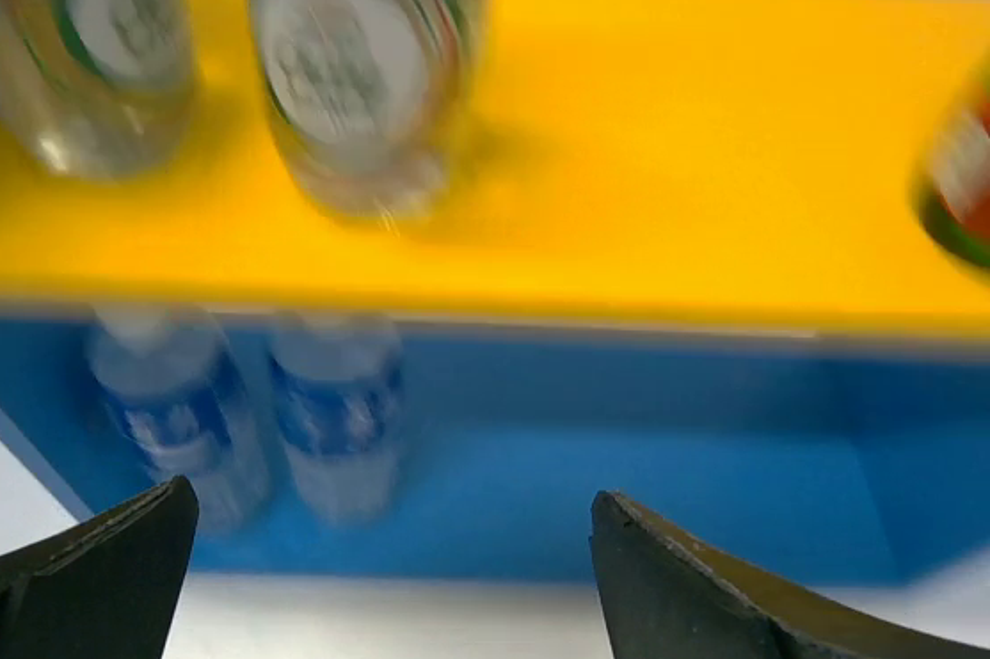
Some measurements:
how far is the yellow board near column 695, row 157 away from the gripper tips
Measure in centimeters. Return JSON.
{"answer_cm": 18}
